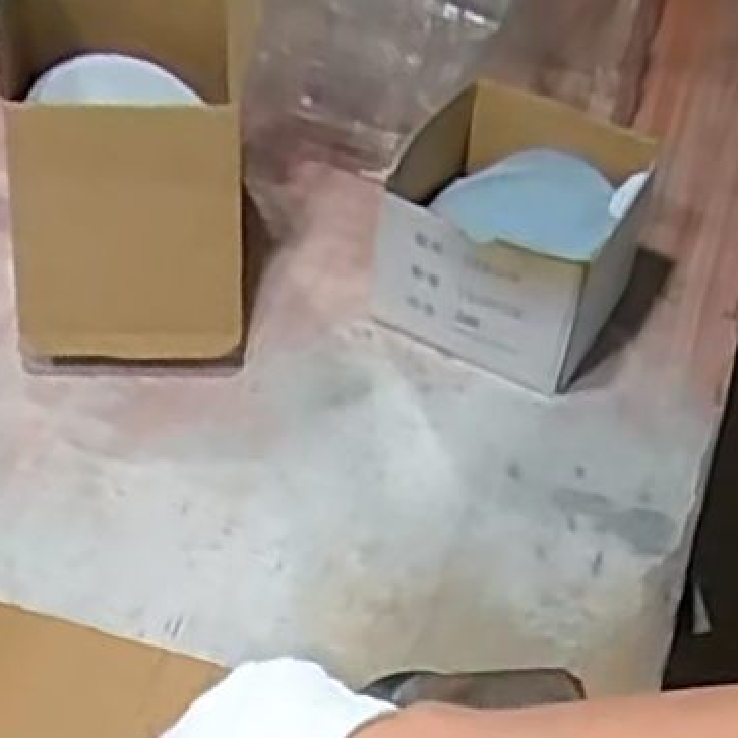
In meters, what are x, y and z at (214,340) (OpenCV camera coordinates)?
(-0.091, -0.015, 0.806)

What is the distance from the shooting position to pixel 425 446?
2.536ft

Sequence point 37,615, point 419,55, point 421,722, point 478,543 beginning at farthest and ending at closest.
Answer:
1. point 419,55
2. point 478,543
3. point 37,615
4. point 421,722

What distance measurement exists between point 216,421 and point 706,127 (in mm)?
459

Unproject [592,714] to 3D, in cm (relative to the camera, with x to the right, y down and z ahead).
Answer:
(7.6, 11.6, 44.1)

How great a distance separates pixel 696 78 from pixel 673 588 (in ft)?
1.679

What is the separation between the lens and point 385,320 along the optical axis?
0.849m

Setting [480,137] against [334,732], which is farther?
[480,137]

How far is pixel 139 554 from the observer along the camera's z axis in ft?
2.283

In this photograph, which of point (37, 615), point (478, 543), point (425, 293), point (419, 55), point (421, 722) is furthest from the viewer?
point (419, 55)

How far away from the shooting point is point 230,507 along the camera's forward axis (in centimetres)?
72.5

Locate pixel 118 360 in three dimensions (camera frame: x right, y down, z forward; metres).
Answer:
(-0.147, -0.003, 0.802)

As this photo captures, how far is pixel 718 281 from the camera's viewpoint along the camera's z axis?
0.909m

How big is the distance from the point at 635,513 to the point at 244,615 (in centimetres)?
23.3

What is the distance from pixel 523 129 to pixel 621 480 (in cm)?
24.8

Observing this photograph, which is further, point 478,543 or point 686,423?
point 686,423

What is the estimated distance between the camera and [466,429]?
0.788 m

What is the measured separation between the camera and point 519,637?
2.230 ft

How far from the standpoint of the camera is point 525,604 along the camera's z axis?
69.7 cm

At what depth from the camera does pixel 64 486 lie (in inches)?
28.90

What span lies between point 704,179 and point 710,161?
2.0 centimetres

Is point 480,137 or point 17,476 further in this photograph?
point 480,137

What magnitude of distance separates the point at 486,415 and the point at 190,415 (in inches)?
6.85
